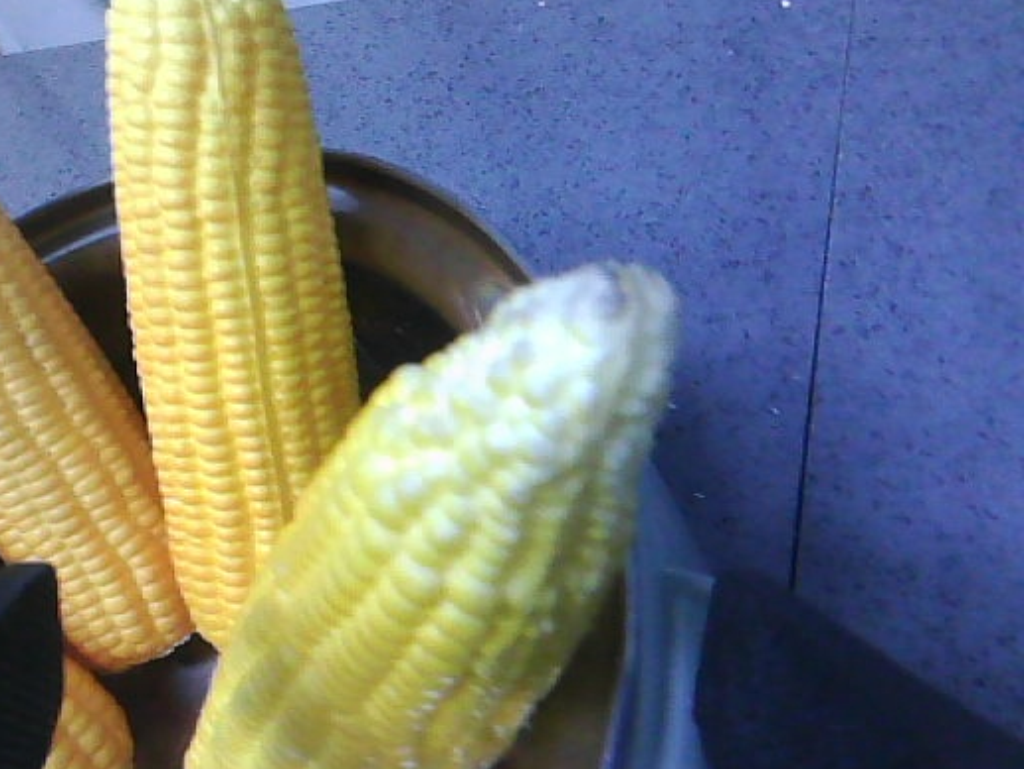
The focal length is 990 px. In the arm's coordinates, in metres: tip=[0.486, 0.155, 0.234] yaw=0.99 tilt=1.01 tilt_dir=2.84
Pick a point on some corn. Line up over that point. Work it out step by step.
Corn: at (228, 246)
Going straight down, the gripper lands at: (420, 665)
Offset right in the image: about -0.041 m
Offset up in the image: about 0.089 m
Image right, in the arm's axes = (cos(yaw), sin(yaw)) = (cos(0.99), sin(0.99)) = (0.549, 0.836)
Image up, in the arm's axes = (-sin(yaw), cos(yaw)) = (-0.836, 0.549)
Move = offset right * image right + offset up * image up = -0.041 * (0.549, 0.836) + 0.089 * (-0.836, 0.549) = (-0.097, 0.015) m
Goal = tip + move = (0.486, 0.155) + (-0.097, 0.015) = (0.389, 0.170) m
Length of the move = sqrt((-0.097)^2 + 0.015^2) = 0.098 m
Lined up before moving (within 0.02 m)? 0.098 >= 0.02, so no
